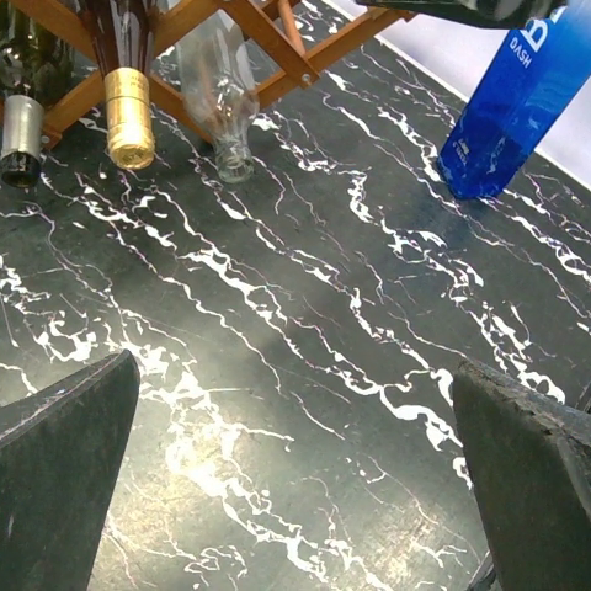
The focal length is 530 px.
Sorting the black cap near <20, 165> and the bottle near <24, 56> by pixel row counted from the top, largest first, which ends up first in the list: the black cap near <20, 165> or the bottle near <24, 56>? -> The black cap
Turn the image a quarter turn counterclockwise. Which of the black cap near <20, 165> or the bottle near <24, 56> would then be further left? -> The bottle
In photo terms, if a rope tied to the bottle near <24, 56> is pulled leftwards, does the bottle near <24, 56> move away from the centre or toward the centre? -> Away from the centre
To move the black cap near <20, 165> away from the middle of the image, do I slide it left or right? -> Left
